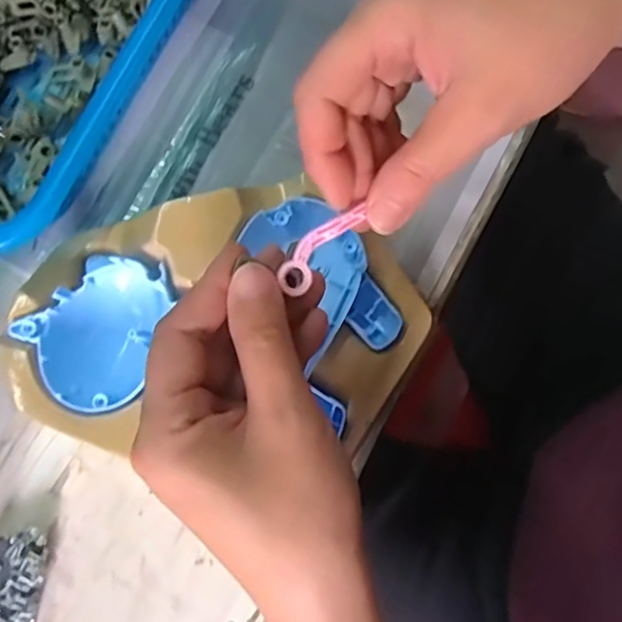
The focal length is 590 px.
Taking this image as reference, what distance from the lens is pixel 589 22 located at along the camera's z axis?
0.20m

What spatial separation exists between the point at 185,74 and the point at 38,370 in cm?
19.5

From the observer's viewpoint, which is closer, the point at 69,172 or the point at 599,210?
the point at 69,172

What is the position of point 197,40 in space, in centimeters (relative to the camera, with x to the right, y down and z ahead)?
(-7.0, -16.6, 35.8)

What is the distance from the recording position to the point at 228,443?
0.639ft

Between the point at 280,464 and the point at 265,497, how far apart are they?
1.1 centimetres

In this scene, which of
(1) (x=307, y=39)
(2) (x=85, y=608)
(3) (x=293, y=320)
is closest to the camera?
(3) (x=293, y=320)

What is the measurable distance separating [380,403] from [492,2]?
0.18 m

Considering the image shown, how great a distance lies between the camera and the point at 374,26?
191 mm

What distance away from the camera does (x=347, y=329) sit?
0.29 m

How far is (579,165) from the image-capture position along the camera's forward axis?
1.632 ft

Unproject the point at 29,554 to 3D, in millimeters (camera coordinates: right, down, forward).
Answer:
(-140, 121, 297)

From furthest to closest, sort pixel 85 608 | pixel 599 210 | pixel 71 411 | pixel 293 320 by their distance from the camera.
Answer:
1. pixel 599 210
2. pixel 85 608
3. pixel 71 411
4. pixel 293 320

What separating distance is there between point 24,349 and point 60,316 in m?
0.02

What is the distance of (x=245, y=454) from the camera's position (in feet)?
0.63

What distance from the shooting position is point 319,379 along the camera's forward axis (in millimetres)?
288

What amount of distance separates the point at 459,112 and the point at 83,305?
20.0cm

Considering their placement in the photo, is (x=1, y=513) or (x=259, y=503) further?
(x=1, y=513)

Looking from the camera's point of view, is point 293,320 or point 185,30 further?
point 185,30

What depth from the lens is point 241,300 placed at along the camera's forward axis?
21.0 centimetres

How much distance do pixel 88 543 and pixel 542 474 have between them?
0.835 feet

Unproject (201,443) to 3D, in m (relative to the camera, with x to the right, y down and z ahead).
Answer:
(-0.035, 0.043, 0.192)

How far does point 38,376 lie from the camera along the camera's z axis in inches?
10.78
